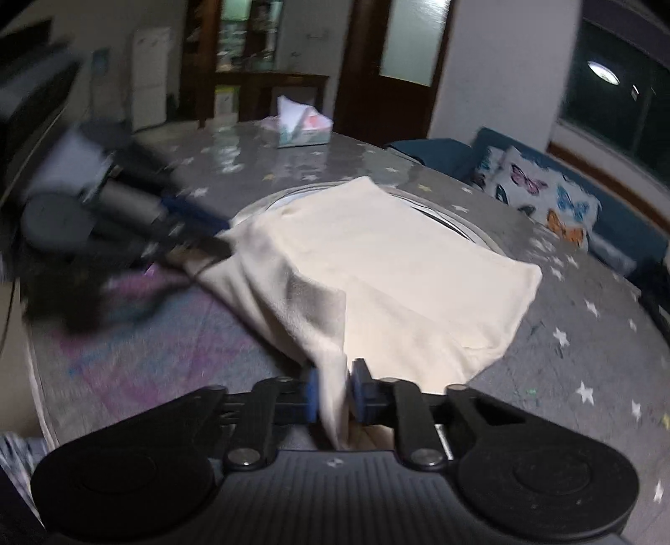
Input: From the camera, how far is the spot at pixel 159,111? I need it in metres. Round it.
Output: It's about 3.23 metres away.
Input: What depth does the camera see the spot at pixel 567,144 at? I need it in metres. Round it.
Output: 1.58 metres or so.
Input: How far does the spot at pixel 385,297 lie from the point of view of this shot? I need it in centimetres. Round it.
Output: It's 23 centimetres away.
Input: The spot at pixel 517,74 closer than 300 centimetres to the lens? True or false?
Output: true
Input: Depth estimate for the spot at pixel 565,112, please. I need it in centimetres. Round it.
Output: Approximately 158 centimetres.
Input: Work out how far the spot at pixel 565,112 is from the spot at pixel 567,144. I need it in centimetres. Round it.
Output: About 31 centimetres.
